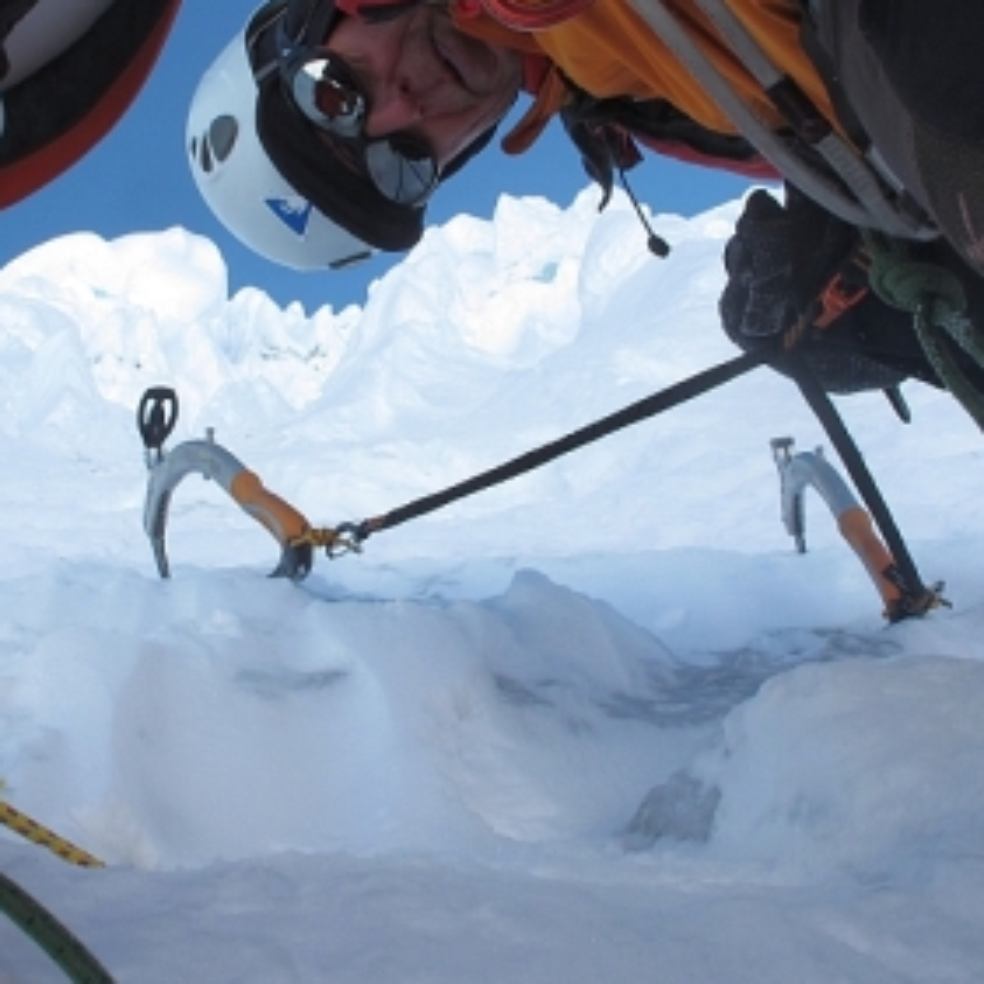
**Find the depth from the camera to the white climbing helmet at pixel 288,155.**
I'd estimate 1.44 m.

